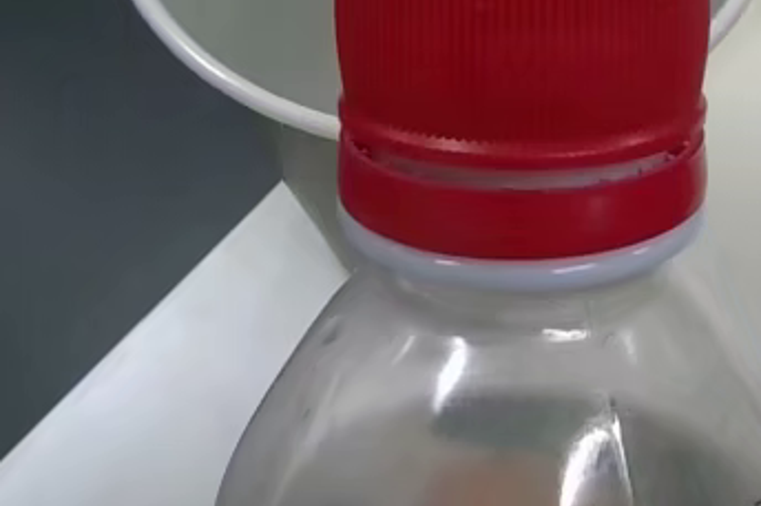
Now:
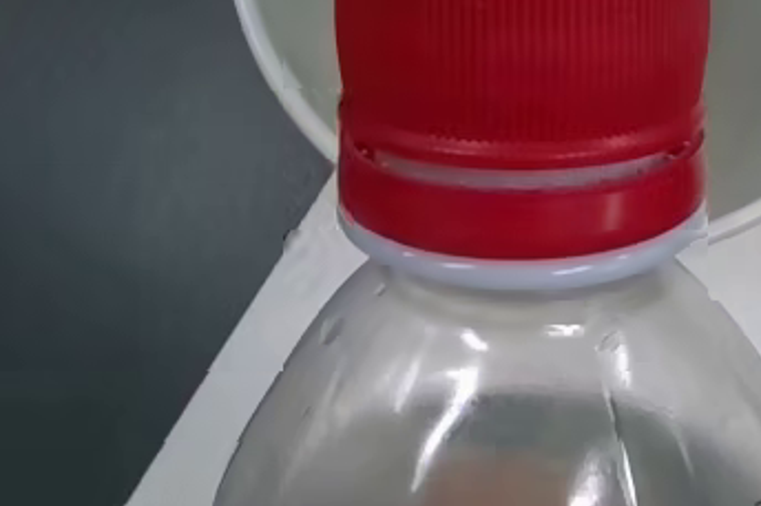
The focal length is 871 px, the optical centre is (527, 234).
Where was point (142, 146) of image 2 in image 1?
[120, 294]
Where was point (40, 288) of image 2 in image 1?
out of view
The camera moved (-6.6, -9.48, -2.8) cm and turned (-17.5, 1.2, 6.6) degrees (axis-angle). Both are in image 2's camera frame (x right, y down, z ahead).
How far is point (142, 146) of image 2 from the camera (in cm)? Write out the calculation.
Match in image 1: (120, 294)
Lens distortion: small
Without the rotation = (120, 294) rotated by (17.5, -1.2, -6.6) degrees = (84, 74)
Parallax in y = 74 - 146 = -72 px
Pixels from centre = 74 - 234 = -160 px
Depth = (focal length × move down - pixels from centre × move ahead) / parallax = (871 × (-9.48) - (-160) × (-2.8)) / (-72) = (-8257.08 - 448) / (-72) = -8705.08 / (-72) = 120.9 cm
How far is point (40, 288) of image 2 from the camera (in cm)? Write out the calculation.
Match in image 1: out of view, so can't triangulate
Depth by eye ≈ 119.0 cm
